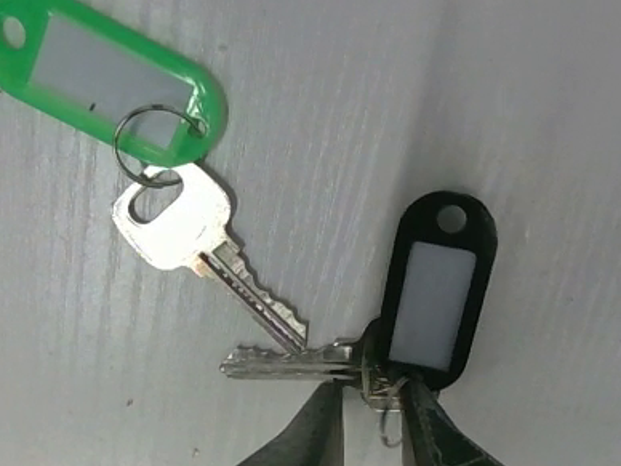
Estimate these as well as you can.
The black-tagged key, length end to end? 4.3 cm
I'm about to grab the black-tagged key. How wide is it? 2.2 cm
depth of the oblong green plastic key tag 12.3 cm
